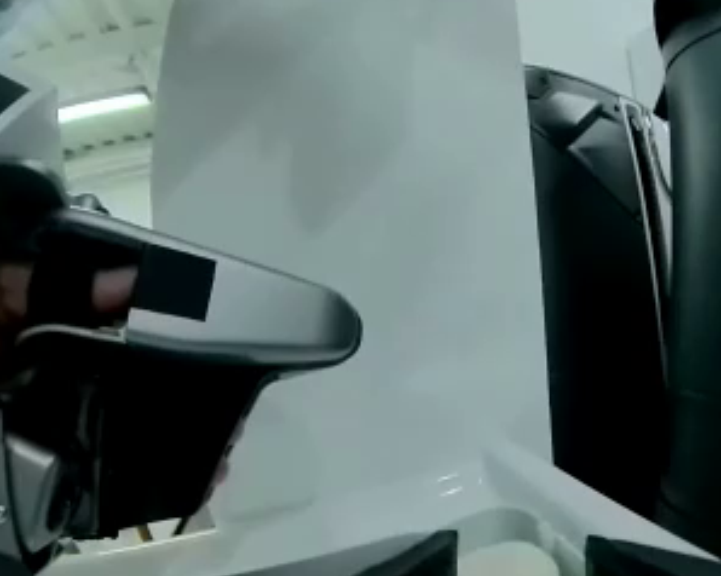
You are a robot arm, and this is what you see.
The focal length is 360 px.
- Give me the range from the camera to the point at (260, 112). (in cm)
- 30.3 centimeters.
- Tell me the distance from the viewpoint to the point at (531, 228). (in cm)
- It's 31.6 centimeters away.
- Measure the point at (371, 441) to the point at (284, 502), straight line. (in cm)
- Estimated: 8.1 centimeters.
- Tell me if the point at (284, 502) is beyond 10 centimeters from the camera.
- yes
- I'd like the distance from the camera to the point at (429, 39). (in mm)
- Roughly 336 millimeters from the viewpoint.
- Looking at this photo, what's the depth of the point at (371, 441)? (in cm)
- It's about 26.8 centimeters away.
